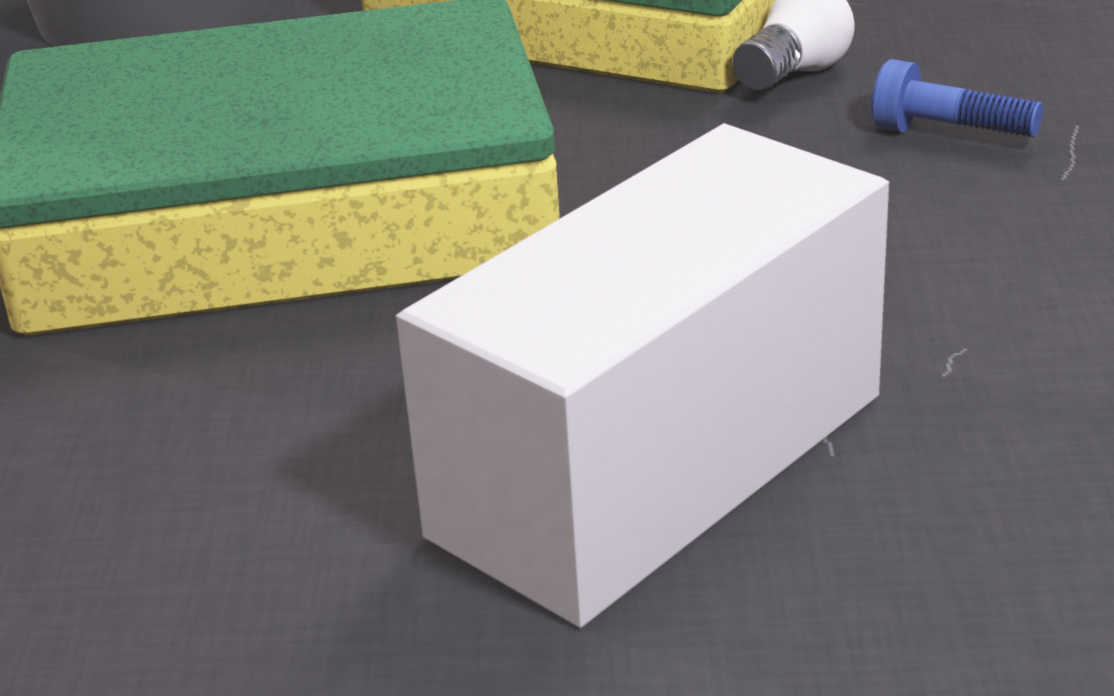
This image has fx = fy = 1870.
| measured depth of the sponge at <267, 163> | 13.8 inches |
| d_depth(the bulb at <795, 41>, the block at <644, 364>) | 6.0 inches |
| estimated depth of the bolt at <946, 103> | 15.8 inches |
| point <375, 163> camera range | 13.8 inches |
